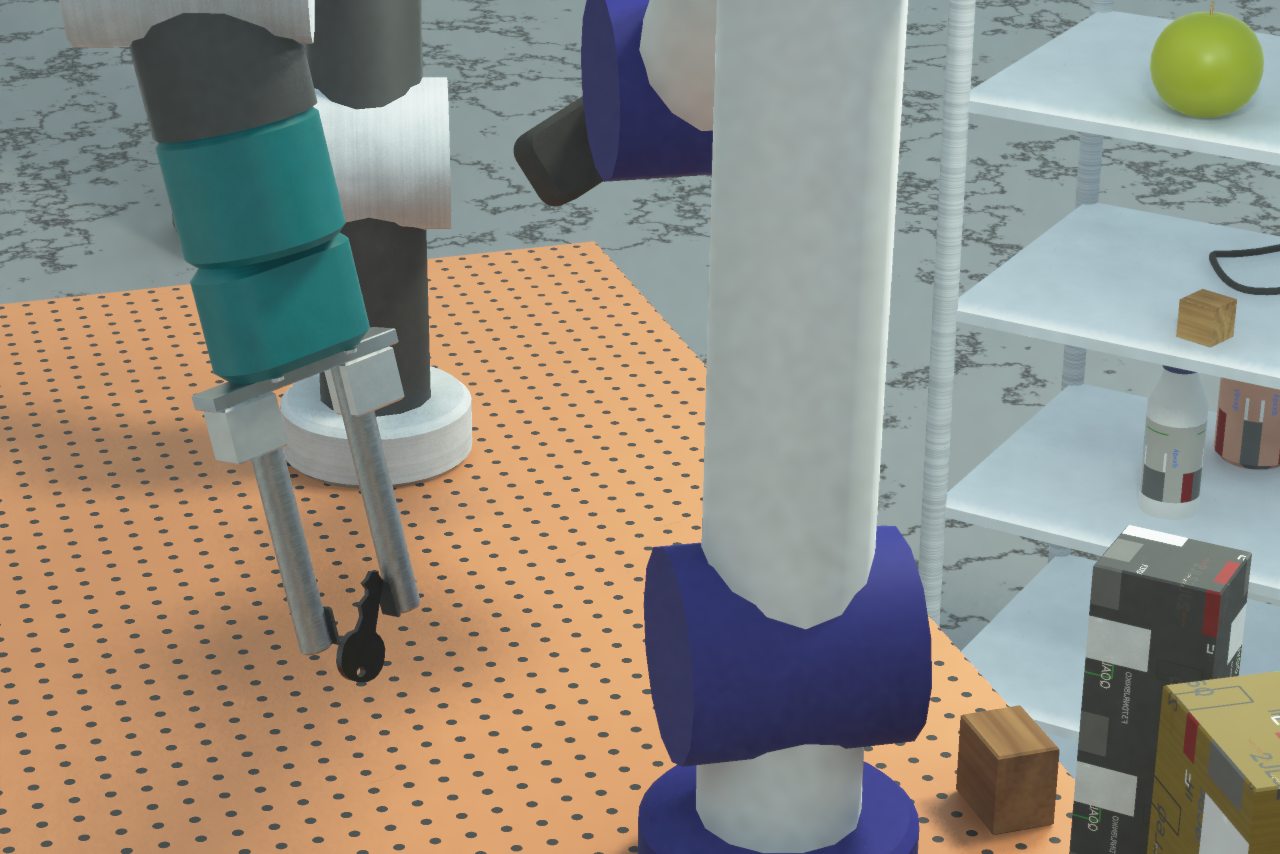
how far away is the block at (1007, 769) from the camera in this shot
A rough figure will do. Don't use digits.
one thousand one hundred fifty-eight millimetres

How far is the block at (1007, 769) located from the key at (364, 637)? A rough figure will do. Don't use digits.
two hundred eighty-seven millimetres

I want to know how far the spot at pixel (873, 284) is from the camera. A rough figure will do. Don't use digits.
one thousand one millimetres

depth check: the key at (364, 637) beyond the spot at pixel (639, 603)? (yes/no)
no

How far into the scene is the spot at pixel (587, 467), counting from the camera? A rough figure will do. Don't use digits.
one thousand five hundred ten millimetres

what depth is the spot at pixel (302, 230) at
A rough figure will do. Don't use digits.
nine hundred ninety-seven millimetres

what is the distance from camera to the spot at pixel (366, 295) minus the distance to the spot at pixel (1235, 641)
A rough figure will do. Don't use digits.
four hundred sixty-one millimetres

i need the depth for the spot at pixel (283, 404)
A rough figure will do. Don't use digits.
one thousand five hundred four millimetres

